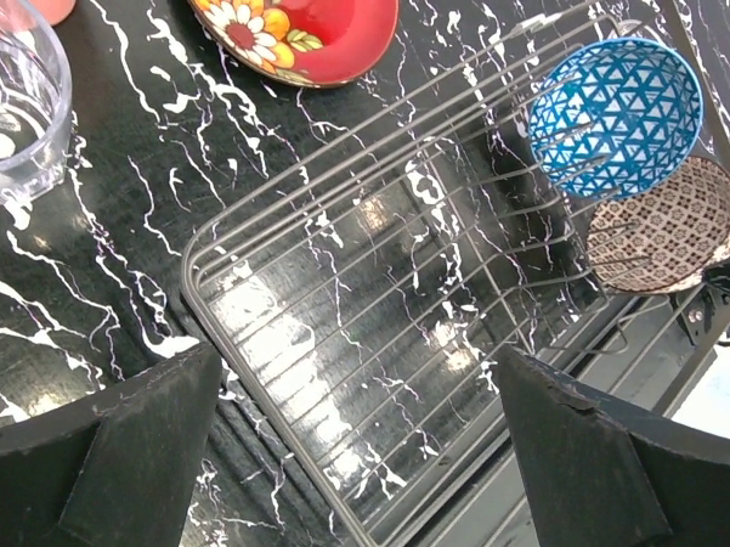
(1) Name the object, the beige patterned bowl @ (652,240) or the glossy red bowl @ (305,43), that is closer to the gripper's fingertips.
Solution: the glossy red bowl
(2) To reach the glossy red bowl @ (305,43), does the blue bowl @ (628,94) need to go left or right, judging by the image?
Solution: left
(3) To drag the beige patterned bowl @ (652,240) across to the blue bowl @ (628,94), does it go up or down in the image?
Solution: up
